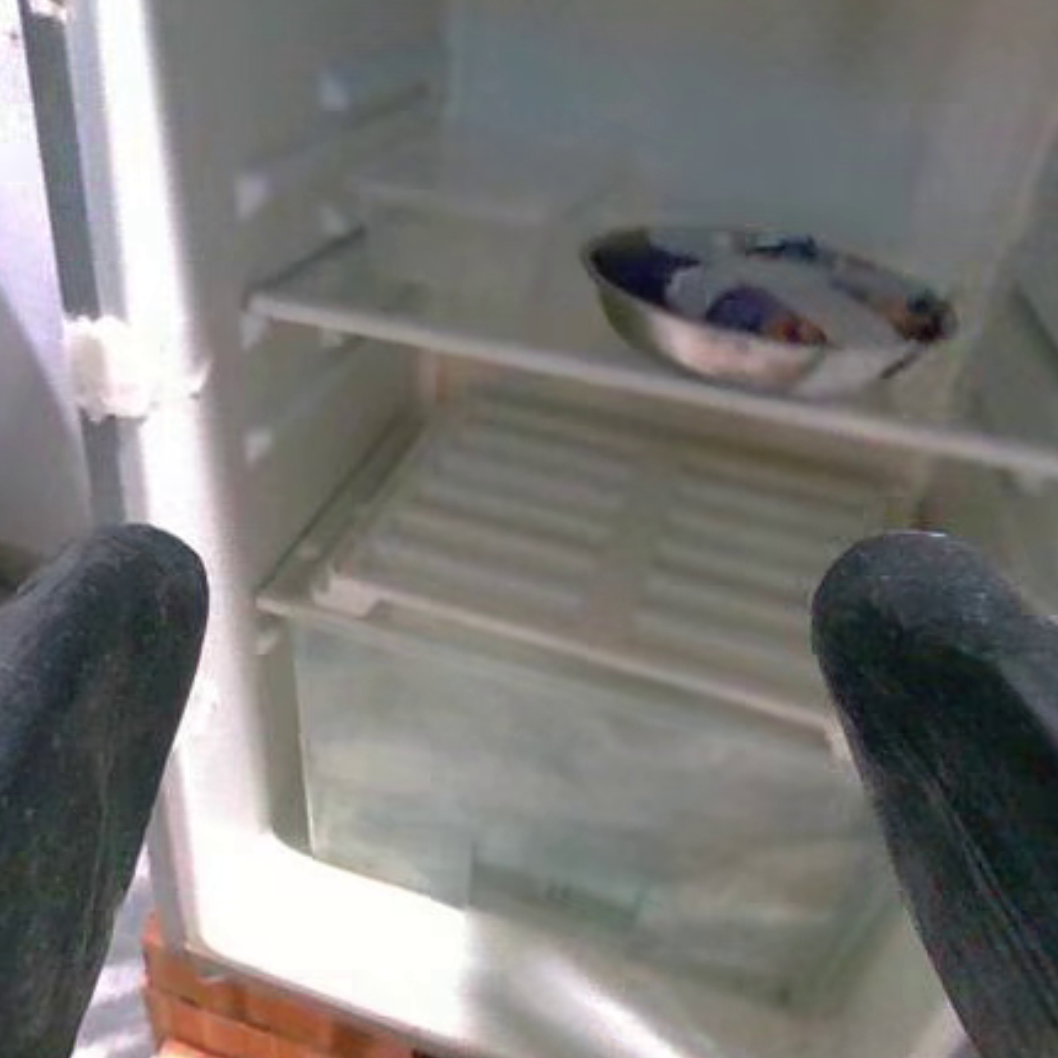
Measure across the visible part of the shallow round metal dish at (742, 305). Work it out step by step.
Actual size: about 13.9 cm
Endpoints: (594, 281), (941, 339)
Apparent size = sqrt((941 - 594)^2 + (339 - 281)^2) = 352 px
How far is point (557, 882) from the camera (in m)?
0.609
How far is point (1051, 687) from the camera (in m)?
0.069
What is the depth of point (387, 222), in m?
0.486
